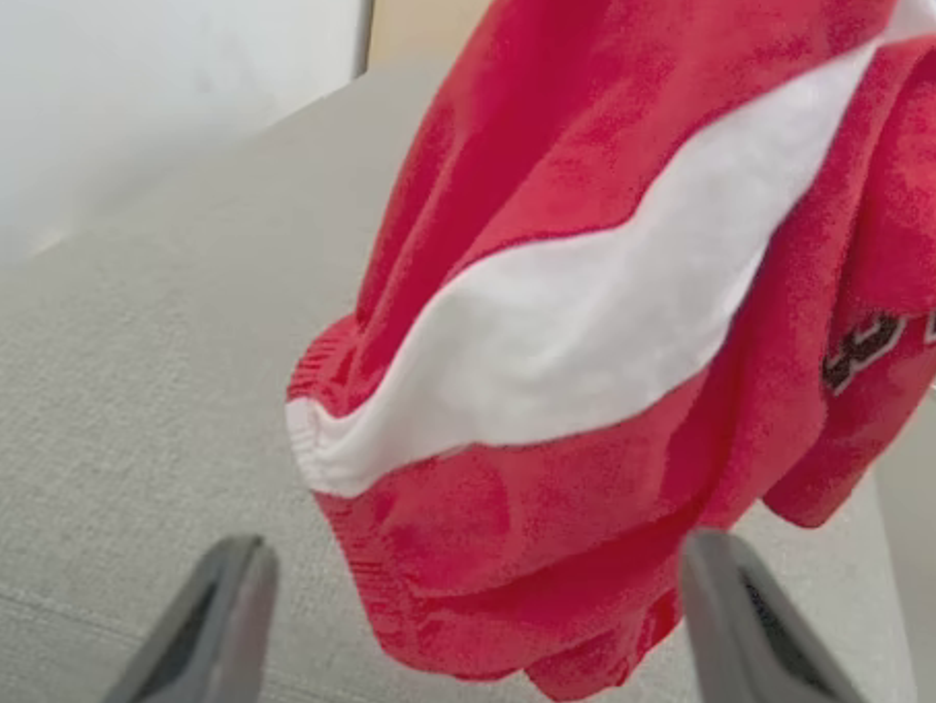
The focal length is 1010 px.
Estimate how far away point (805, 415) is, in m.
0.173
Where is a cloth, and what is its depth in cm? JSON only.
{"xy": [679, 277], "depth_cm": 16.4}
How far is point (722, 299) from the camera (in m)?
0.165
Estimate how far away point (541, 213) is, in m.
0.180
